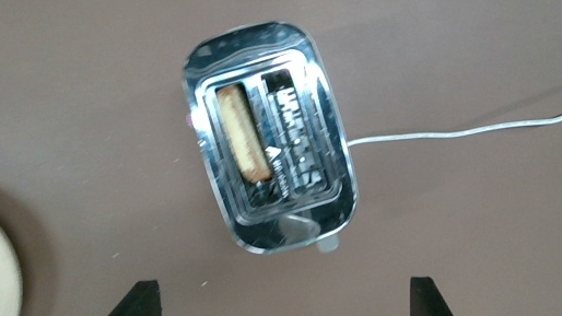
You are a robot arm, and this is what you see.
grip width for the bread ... 3.1cm.
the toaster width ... 15.4cm.
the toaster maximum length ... 24.4cm.
